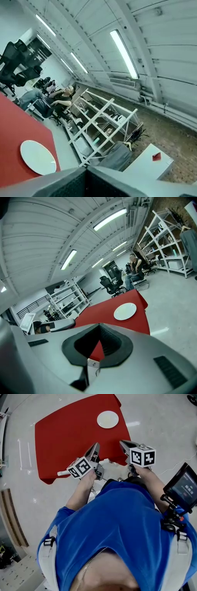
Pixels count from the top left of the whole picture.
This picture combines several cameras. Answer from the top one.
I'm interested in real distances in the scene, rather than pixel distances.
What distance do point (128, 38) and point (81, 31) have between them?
1.469 meters

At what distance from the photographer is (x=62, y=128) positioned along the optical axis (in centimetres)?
315.6

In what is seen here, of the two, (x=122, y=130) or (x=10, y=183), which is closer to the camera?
(x=10, y=183)

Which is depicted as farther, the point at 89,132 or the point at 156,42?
the point at 89,132

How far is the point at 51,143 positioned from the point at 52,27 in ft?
15.764

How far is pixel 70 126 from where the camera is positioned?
10.772ft

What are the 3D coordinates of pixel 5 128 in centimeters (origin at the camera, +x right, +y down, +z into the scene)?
(-26.9, 7.9, 21.9)

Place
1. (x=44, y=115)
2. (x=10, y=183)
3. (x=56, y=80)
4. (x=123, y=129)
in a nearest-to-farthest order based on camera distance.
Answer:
(x=10, y=183) < (x=44, y=115) < (x=123, y=129) < (x=56, y=80)

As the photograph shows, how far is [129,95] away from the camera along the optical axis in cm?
313.6

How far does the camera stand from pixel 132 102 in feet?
10.374

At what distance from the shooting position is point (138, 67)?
2.411 meters

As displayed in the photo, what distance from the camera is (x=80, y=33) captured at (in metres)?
2.741

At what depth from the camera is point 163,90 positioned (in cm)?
227.3

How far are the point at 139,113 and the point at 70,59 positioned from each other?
11.013ft

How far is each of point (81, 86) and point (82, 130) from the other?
236.0cm

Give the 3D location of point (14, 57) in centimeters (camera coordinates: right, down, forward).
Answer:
(-125.9, -69.2, 129.3)

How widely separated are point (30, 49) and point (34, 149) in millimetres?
4741

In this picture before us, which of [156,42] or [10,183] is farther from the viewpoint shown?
[156,42]

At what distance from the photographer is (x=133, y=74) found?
216.9 centimetres

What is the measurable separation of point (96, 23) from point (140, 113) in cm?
246.1

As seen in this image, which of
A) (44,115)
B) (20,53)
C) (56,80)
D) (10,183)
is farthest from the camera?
(56,80)

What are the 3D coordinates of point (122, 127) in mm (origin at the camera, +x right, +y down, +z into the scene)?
(526, 619, 2165)

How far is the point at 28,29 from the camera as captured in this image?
3.194 meters
